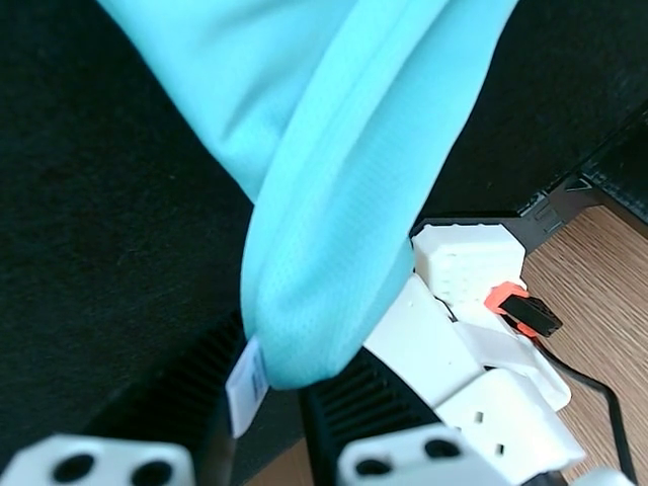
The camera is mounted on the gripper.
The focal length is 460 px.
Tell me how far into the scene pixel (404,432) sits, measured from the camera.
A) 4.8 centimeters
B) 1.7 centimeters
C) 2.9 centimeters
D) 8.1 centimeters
D) 8.1 centimeters
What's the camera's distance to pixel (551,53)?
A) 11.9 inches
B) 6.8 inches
B) 6.8 inches
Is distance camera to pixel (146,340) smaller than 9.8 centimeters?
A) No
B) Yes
A) No
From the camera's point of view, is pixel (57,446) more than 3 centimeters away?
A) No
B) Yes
B) Yes
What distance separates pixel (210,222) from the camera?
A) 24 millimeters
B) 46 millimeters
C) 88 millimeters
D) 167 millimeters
D) 167 millimeters
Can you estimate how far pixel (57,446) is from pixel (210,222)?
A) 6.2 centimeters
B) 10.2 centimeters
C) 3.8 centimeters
B) 10.2 centimeters
